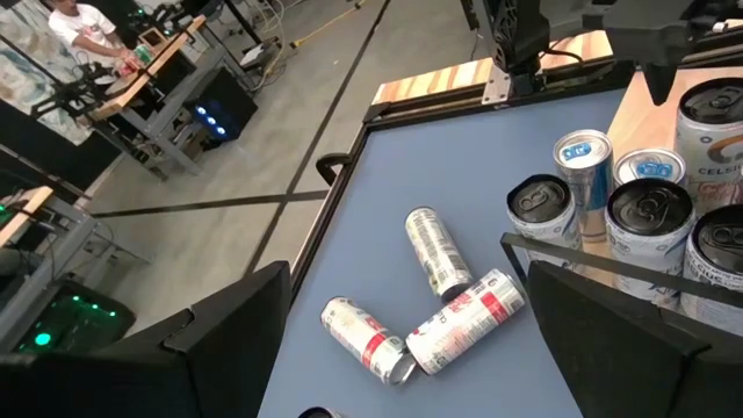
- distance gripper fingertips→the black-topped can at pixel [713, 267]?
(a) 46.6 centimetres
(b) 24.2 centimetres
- (b)
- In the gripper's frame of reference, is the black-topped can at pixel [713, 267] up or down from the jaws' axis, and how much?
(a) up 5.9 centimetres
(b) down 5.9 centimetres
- (b)
